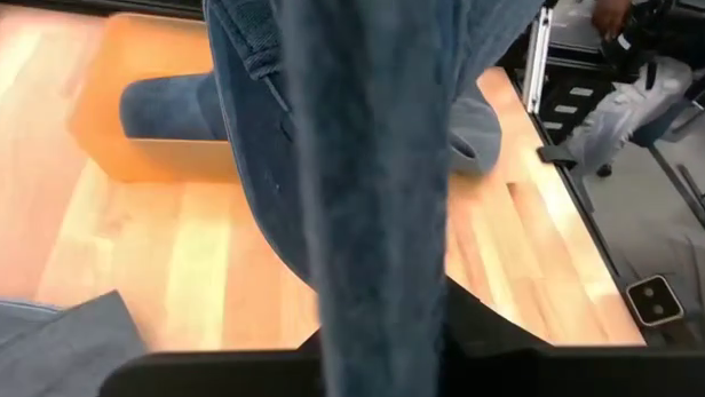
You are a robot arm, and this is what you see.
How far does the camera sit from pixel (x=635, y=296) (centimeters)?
Close to 39.1 cm.

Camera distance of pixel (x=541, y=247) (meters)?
0.423 m, roughly.

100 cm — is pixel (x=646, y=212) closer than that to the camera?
nope

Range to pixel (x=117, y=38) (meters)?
That's 0.396 m.

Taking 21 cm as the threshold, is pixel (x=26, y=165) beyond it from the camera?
yep

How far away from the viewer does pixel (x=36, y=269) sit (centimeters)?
It's about 30.0 cm away.

